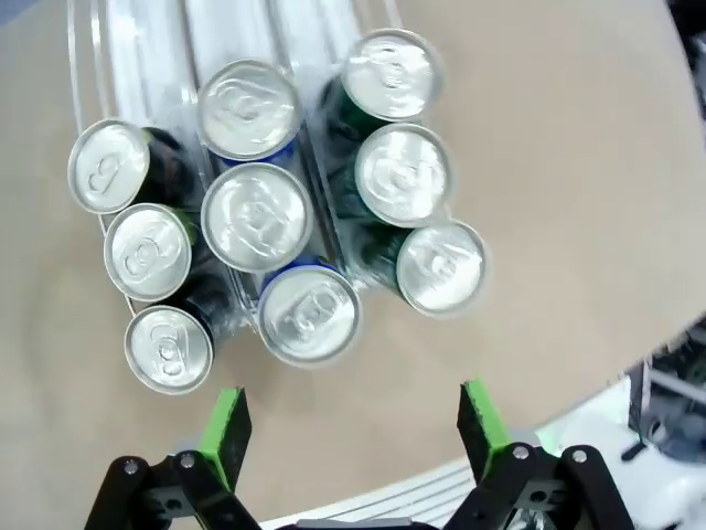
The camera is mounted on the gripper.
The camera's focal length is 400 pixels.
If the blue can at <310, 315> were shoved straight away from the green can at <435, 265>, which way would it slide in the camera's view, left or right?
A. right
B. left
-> B
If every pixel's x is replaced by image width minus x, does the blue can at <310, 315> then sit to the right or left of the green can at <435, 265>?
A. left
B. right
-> B
